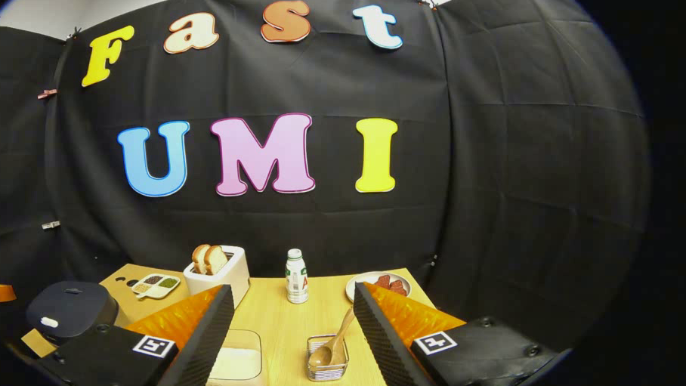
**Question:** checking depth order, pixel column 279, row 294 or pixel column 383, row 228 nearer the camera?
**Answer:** pixel column 279, row 294

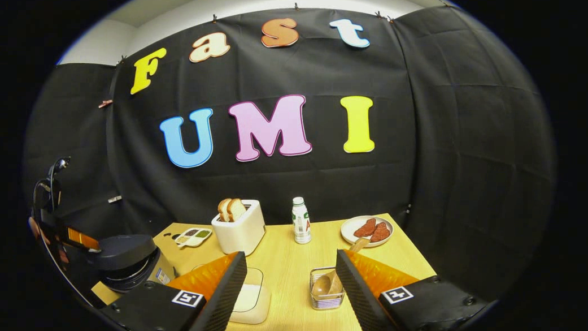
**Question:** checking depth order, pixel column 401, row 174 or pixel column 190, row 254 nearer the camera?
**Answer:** pixel column 190, row 254

